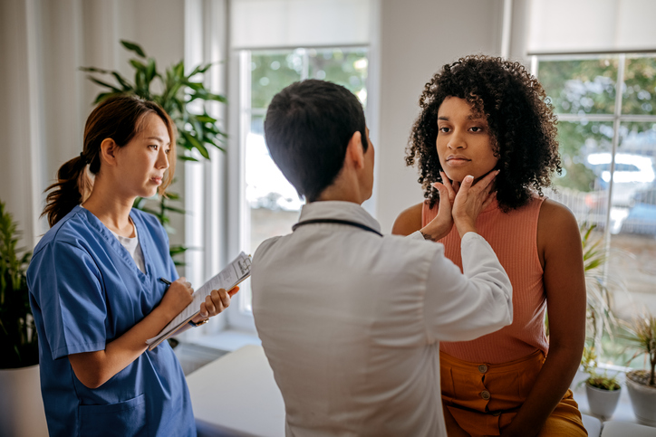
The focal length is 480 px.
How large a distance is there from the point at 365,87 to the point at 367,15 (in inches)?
14.1

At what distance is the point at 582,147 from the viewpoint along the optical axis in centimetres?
222

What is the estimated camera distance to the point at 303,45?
2590 millimetres

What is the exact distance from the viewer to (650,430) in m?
1.63

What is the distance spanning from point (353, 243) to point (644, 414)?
72.1 inches

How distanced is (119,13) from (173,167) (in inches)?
69.1

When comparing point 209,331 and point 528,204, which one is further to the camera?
point 209,331

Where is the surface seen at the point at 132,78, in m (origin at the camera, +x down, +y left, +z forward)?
(-0.82, 1.14, 2.80)

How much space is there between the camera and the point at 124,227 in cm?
142

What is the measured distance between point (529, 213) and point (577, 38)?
1.26m

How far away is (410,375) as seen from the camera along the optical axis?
797mm

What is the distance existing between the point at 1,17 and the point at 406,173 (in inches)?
93.4

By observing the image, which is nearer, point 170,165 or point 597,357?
point 170,165

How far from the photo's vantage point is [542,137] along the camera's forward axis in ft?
4.17

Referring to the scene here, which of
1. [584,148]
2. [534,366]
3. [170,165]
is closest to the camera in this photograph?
[534,366]

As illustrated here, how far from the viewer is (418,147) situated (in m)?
1.46

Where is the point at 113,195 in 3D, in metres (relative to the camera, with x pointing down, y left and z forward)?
(-0.06, 0.60, 1.34)

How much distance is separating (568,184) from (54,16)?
292cm

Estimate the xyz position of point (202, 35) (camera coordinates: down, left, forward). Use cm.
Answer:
(-105, 72, 274)

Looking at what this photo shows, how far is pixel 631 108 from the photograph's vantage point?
7.00 feet

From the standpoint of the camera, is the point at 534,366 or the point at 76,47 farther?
the point at 76,47

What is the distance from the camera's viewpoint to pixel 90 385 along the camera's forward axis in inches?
46.3

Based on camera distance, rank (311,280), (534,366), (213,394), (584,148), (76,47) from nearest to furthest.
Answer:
1. (311,280)
2. (534,366)
3. (213,394)
4. (584,148)
5. (76,47)
